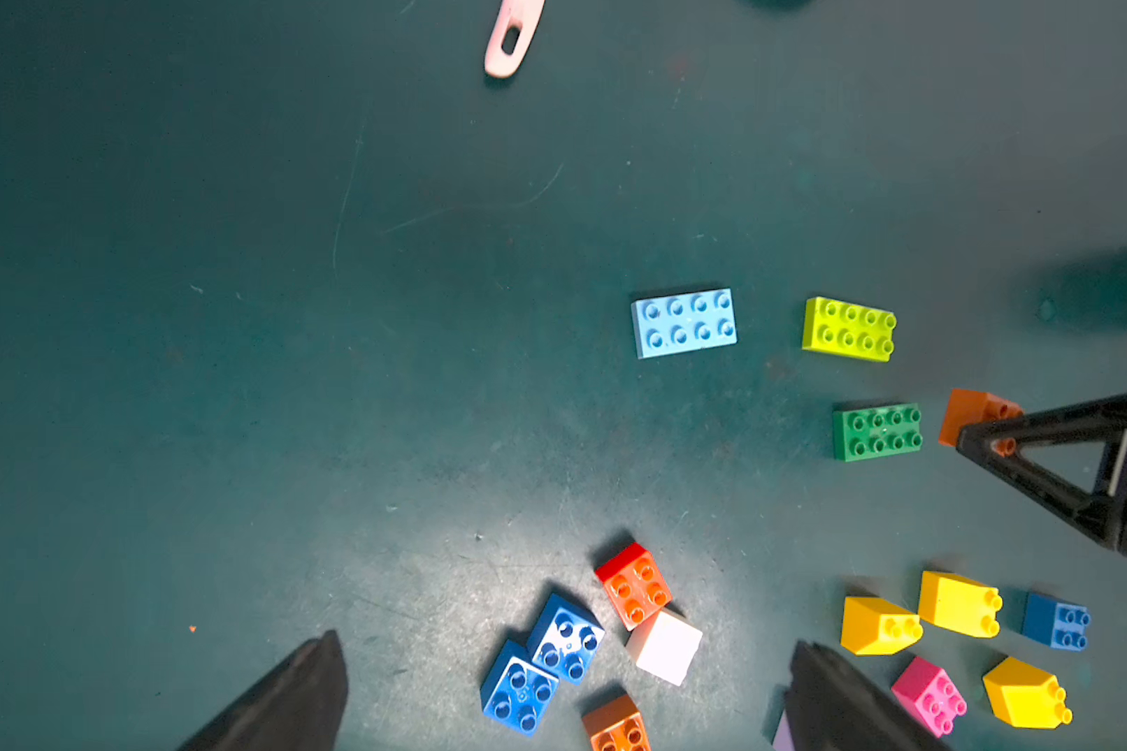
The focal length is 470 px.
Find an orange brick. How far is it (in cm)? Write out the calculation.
Position in the image: (614, 726)
Edges: (593, 750), (646, 733)
Size in the image = sqrt((646 - 593)^2 + (750 - 733)^2) = 56 px
Real size: about 3.1 cm
Depth = focal length * real size / size in the image = 470 * 3.1 / 56 = 26.0 cm
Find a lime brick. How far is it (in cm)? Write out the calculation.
Position in the image: (847, 330)
Edges: (844, 355), (854, 304)
Size in the image = sqrt((854 - 844)^2 + (355 - 304)^2) = 52 px
Real size: about 3.3 cm
Depth = focal length * real size / size in the image = 470 * 3.3 / 52 = 29.8 cm
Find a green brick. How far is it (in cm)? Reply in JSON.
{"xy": [879, 432], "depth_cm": 31.1}
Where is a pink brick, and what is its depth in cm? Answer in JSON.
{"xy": [926, 691], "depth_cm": 31.7}
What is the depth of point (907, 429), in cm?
31.5
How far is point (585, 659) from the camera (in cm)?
26.2
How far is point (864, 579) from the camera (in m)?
0.323
